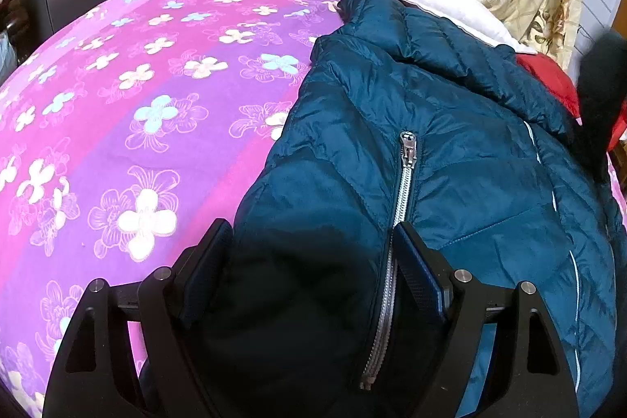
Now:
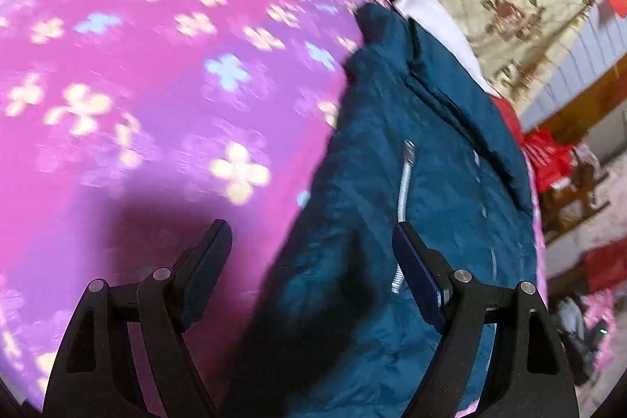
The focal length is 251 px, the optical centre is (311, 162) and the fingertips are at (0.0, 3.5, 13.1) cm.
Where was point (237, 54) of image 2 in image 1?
[169, 92]
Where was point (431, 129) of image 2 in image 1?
[447, 106]
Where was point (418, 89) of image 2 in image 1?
[419, 61]
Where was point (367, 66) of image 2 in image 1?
[324, 49]
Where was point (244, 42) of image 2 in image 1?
[180, 77]
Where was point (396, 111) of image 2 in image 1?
[378, 95]
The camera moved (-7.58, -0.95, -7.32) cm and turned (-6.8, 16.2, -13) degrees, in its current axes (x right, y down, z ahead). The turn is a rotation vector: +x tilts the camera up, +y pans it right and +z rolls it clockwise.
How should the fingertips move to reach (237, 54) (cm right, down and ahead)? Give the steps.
In image 1: (169, 92)
Lens distortion: too large to triangulate
Depth by eye ≈ 20.4 cm
Right of the camera ≈ -6.7 cm
Down from the camera ≈ -9.7 cm
Offset = (right, down, depth) - fingertips = (-6.7, -9.7, 20.4) - (0.0, 3.5, 13.1) = (-6.7, -13.2, 7.3) cm
Is that point where the fingertips would close? no
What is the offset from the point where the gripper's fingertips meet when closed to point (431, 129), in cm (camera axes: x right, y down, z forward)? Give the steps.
In image 1: (447, 106)
Lens distortion: large, but it mostly cancels out here
Without the rotation = (447, 106) rotated by (6.8, -16.2, 13) degrees = (379, 104)
Parallax in x = 379 - 431 = -52 px
Pixels from centre = 379 - 311 = 68 px
Depth = (focal length · move right - pixels from centre · move ahead) / parallax = (251 · (-7.58) - 68 · (-7.32)) / (-52) = (-1902.58 - (-497.76)) / (-52) = -1404.82 / (-52) = 27.0 cm
Right of the camera ≈ 14.1 cm
Down from the camera ≈ -3.9 cm
Offset = (right, down, depth) - fingertips = (14.1, -3.9, 27.0) - (0.0, 3.5, 13.1) = (14.1, -7.4, 13.9) cm
Is that point where the fingertips would close? no
